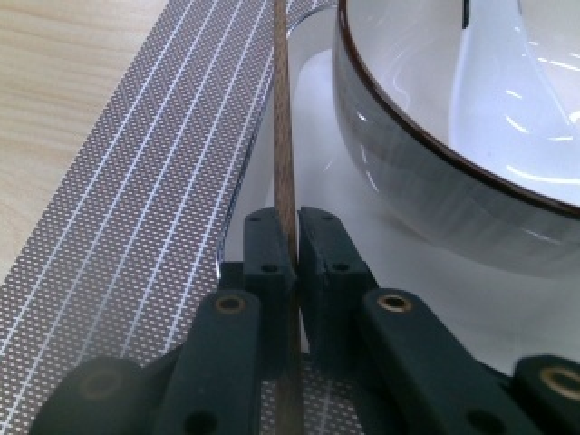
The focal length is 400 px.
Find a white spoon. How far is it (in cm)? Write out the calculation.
Pixel: (513, 133)
Endpoints: (449, 138), (551, 90)
Apparent size = √((551 − 449)² + (138 − 90)²) = 113 px
Actual size ≈ 3.5 cm
Distance from the camera = focal length × actual size ÷ apparent size = 400 × 3.5 ÷ 113 = 12.4 cm
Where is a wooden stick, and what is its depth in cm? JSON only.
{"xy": [289, 408], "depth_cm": 8.2}
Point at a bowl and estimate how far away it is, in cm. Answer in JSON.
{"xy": [531, 234], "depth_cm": 7.4}
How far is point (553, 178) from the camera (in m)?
0.12
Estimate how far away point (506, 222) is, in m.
0.07
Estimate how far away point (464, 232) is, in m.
0.09
